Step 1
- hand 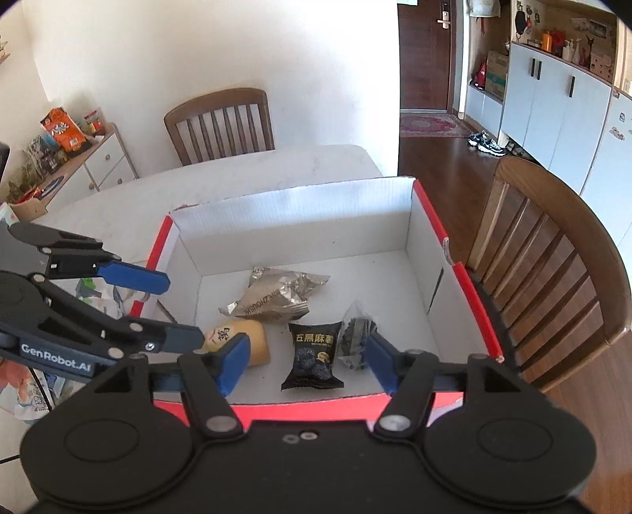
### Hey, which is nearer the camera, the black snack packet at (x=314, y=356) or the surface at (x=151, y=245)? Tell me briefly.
That's the black snack packet at (x=314, y=356).

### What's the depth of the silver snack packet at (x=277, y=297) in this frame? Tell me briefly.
It's 0.289 meters away.

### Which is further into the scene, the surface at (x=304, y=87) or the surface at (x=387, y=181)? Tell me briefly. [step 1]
Probably the surface at (x=304, y=87).

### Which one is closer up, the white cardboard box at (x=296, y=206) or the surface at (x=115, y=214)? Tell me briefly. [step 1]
I'd say the white cardboard box at (x=296, y=206).

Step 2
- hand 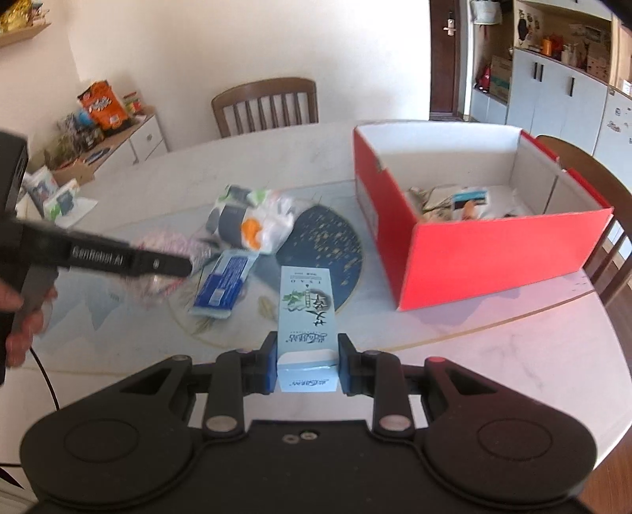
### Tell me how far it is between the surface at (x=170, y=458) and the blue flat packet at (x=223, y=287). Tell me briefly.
Roughly 0.277 meters in a straight line.

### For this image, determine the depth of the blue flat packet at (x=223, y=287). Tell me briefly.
Its depth is about 0.309 meters.

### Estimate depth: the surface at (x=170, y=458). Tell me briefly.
Around 0.041 meters.

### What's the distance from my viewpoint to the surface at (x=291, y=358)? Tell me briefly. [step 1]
0.291 meters, roughly.

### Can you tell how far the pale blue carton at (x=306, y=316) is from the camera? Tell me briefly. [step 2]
Somewhere near 0.143 meters.

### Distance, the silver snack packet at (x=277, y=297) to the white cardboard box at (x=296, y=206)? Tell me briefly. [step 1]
I get 0.100 meters.

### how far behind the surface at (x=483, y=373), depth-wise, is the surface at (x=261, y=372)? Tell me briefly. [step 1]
About 0.208 meters further away.

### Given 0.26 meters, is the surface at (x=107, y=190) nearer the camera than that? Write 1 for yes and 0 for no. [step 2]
0

